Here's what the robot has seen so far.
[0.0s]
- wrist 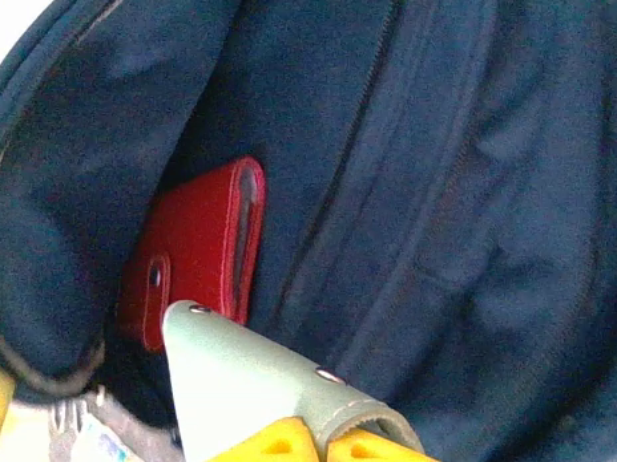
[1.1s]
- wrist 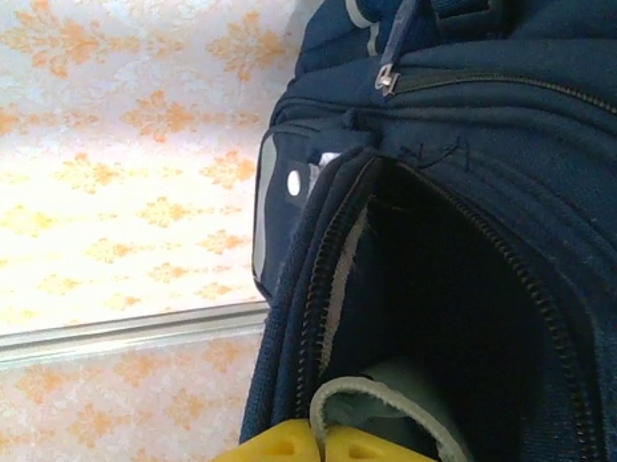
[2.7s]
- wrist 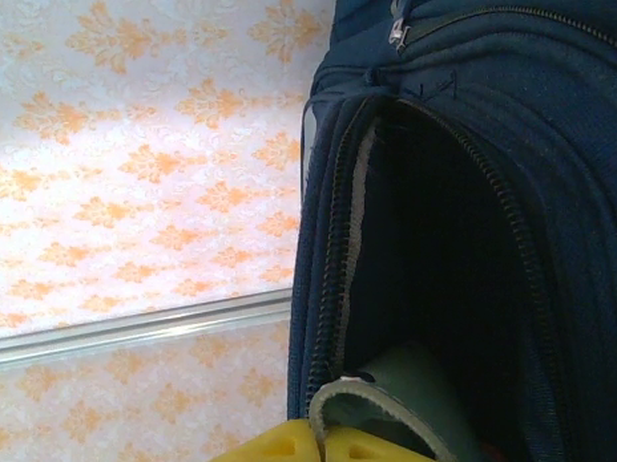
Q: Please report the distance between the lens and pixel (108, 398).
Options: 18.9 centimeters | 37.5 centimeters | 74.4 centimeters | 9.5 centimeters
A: 74.4 centimeters
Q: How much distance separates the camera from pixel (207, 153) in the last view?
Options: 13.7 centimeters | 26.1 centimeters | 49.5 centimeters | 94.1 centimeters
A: 49.5 centimeters
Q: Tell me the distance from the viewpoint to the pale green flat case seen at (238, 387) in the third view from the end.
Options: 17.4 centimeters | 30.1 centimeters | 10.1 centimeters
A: 10.1 centimeters
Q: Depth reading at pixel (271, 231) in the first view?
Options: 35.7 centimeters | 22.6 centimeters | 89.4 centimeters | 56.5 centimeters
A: 22.6 centimeters
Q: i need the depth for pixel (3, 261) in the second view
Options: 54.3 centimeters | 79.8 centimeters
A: 54.3 centimeters
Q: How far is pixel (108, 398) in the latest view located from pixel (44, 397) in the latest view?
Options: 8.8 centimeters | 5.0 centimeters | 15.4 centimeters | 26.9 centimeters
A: 8.8 centimeters
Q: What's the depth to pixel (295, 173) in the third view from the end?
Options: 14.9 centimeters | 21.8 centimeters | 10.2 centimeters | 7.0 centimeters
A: 21.8 centimeters
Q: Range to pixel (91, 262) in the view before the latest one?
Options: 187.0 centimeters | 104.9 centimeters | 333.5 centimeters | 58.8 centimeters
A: 58.8 centimeters
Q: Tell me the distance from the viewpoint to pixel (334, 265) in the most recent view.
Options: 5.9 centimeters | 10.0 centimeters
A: 10.0 centimeters
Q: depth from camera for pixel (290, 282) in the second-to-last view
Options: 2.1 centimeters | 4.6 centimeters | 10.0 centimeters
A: 10.0 centimeters
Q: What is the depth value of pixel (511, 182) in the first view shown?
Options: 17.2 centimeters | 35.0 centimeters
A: 17.2 centimeters
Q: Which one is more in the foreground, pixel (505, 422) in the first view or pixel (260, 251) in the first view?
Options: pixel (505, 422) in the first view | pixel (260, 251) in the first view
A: pixel (505, 422) in the first view
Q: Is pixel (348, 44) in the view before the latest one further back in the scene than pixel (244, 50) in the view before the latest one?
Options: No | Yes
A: No
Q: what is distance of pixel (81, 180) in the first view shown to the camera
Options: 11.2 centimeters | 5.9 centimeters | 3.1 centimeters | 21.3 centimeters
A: 21.3 centimeters
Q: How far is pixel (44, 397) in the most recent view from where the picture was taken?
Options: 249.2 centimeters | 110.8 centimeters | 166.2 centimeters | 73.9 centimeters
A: 73.9 centimeters
